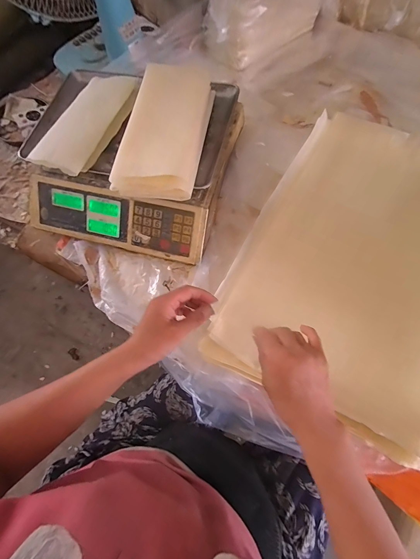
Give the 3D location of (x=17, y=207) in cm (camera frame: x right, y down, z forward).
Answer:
(-40.9, -15.3, 59.8)

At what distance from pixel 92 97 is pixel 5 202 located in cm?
29.8

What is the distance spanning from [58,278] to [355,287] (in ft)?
3.169

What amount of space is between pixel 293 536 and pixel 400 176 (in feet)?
1.967

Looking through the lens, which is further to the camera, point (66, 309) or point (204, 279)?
point (66, 309)

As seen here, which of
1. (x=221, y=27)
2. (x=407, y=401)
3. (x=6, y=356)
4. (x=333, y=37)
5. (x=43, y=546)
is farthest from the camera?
(x=6, y=356)

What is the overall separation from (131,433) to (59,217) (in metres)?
0.398

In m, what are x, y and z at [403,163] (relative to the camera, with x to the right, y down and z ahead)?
(0.345, -0.208, 0.503)

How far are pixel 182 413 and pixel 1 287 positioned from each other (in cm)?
93.2

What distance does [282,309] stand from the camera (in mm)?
474

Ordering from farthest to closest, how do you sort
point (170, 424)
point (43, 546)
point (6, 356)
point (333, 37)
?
1. point (6, 356)
2. point (333, 37)
3. point (170, 424)
4. point (43, 546)

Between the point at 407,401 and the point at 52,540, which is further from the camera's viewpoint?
the point at 407,401

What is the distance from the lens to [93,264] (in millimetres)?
522

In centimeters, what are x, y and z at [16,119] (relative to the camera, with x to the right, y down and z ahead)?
(-42.5, -35.4, 62.1)

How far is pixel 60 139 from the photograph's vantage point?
0.451m

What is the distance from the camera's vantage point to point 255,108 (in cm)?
60.2

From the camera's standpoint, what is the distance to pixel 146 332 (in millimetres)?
331

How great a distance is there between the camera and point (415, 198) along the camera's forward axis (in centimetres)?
48.4

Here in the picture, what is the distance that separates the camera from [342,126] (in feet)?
1.748

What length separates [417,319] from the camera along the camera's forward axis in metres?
0.417

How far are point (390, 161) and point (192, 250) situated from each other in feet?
1.286

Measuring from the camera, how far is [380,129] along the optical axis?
1.714 feet

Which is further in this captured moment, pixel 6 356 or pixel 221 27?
pixel 6 356
